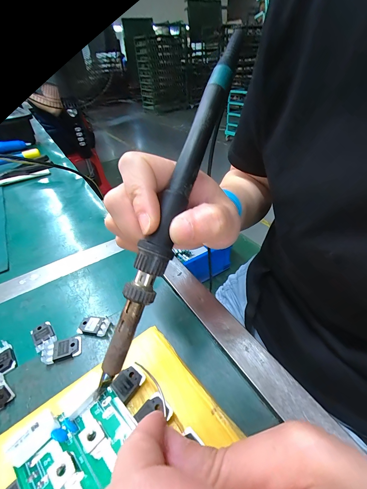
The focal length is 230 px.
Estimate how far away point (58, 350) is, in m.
0.179
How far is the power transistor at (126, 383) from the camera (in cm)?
14.5
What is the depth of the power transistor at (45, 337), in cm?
19.4
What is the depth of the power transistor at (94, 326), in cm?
19.8
